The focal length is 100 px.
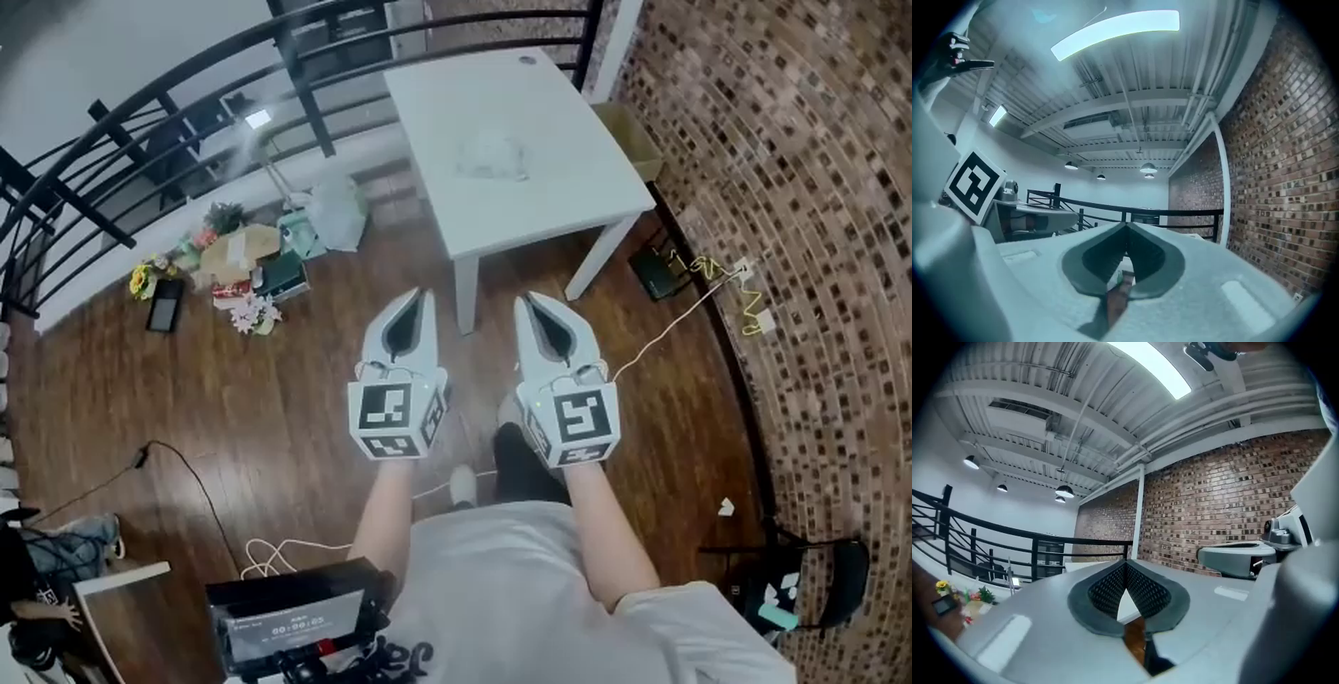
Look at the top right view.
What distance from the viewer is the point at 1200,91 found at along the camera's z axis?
4.251 feet

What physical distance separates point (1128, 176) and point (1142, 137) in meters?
3.076

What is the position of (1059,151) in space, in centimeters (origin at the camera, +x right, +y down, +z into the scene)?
(-319.4, -98.6, 429.4)

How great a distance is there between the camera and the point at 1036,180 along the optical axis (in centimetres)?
346.7

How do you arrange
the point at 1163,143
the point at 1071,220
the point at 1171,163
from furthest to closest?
1. the point at 1171,163
2. the point at 1163,143
3. the point at 1071,220

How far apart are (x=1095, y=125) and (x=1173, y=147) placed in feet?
8.309

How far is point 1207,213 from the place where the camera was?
1164 mm

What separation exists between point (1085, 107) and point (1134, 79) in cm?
110.4

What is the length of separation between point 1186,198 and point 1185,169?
1054 millimetres

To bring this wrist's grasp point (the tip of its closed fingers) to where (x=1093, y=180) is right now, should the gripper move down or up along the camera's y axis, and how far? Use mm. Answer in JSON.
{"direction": "down", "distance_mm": 489}

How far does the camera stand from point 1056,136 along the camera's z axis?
10.946 ft

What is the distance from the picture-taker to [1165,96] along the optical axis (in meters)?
1.420

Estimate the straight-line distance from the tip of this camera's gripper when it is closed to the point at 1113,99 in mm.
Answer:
2117

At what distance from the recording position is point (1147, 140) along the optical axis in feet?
11.180

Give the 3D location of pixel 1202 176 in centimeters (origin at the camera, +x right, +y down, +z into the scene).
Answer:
(179.1, 11.4, 204.1)

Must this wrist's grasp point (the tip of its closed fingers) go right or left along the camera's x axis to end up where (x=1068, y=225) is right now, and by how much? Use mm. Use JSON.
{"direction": "left", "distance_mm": 92}

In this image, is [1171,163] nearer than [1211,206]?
No

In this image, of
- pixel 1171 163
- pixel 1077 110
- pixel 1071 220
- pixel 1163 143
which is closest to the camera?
pixel 1071 220

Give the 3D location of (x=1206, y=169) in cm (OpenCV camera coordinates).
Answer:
(175.6, -5.5, 186.9)

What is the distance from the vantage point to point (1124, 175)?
597.7cm

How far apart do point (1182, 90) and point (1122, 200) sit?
5.506 metres

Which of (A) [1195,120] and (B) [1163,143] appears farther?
(B) [1163,143]

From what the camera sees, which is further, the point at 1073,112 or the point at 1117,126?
the point at 1117,126

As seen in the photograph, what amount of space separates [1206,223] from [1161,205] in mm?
3880

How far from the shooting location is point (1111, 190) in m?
5.897

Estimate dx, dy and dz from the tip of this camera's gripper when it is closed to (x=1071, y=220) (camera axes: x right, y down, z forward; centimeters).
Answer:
(-8.8, 3.2, 4.7)

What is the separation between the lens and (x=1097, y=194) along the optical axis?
5877 mm
